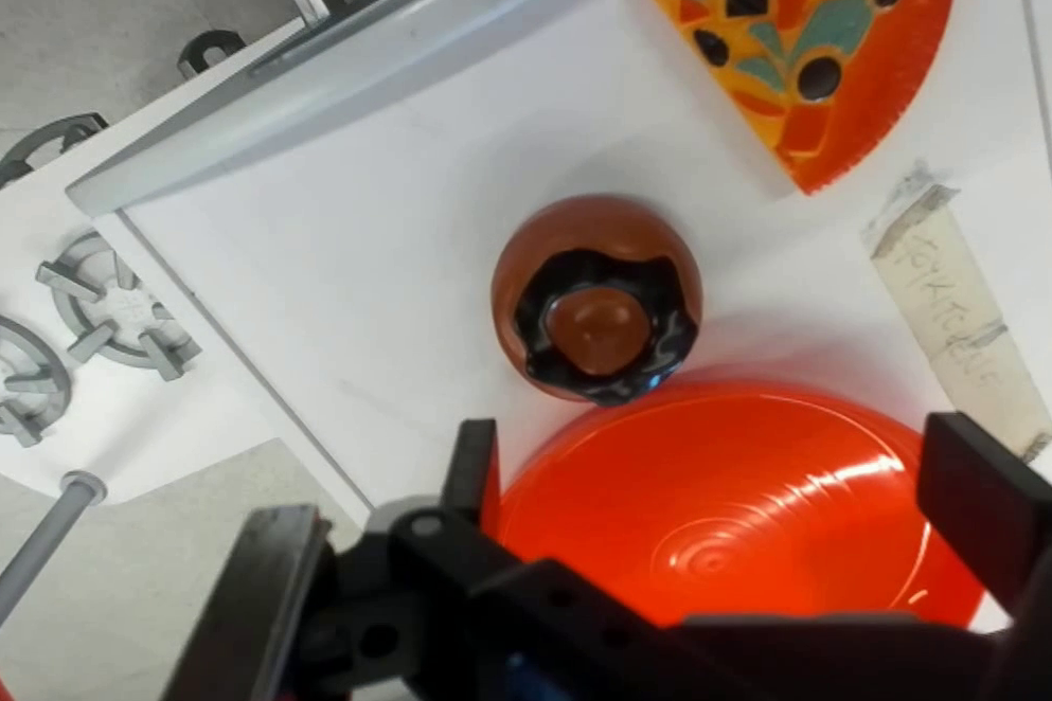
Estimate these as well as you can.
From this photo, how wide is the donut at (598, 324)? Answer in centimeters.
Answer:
5.8
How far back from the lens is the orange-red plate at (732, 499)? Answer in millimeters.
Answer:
278
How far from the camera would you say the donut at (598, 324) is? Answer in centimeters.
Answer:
20.5
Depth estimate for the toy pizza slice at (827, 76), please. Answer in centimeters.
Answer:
18.5
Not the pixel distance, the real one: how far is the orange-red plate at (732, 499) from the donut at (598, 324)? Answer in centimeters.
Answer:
10.7
